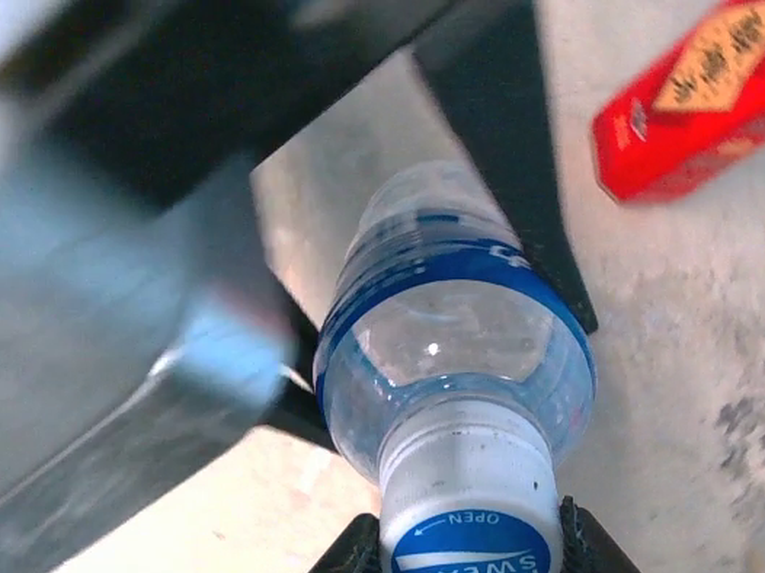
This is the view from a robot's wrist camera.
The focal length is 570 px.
**Question:** how far r the fingers from the all-red bottle near [755, 80]
Give it in mm.
**Answer:** The gap is 232 mm.

**Question:** How much space is there between your fingertips and the blue-topped cap near [467, 543] in mm?
**Answer:** Something like 10 mm.

